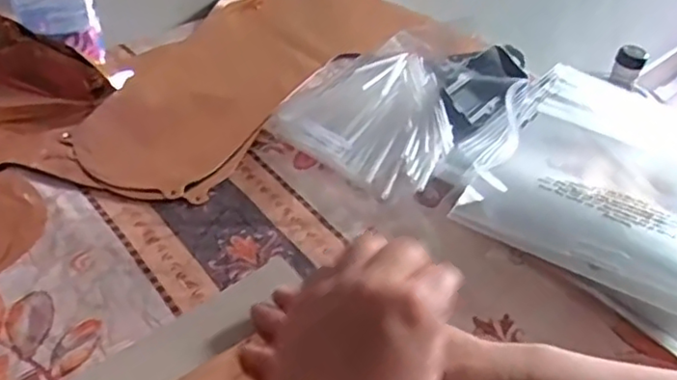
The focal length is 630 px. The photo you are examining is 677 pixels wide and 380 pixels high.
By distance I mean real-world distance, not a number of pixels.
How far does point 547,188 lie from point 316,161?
177 millimetres

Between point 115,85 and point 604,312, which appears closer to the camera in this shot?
point 604,312

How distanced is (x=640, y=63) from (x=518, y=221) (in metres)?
0.900

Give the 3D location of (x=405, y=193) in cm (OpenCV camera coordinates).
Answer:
(5.0, 0.2, 47.0)

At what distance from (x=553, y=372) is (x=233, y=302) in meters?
0.194

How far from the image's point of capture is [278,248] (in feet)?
1.435

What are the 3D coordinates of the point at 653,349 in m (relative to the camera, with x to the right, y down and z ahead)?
(0.199, 0.101, 0.396)

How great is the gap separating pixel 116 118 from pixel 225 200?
12.7 centimetres

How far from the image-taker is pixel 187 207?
1.502ft

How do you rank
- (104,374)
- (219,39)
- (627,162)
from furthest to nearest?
1. (219,39)
2. (627,162)
3. (104,374)

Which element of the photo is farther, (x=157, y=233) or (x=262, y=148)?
(x=262, y=148)

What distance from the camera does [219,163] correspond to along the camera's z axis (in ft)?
1.615

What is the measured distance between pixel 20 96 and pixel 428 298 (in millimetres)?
413

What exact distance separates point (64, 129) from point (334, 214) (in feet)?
0.746

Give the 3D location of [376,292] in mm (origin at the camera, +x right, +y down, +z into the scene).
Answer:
(16, 43, 266)

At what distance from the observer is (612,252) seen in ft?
1.365

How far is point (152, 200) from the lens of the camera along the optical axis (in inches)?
18.16

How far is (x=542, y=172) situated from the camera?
488 millimetres

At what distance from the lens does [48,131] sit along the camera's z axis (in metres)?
0.499

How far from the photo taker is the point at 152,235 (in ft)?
1.430

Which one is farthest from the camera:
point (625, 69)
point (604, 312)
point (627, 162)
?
point (625, 69)

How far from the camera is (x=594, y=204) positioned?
0.456 meters

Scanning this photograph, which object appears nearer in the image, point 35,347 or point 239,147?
point 35,347
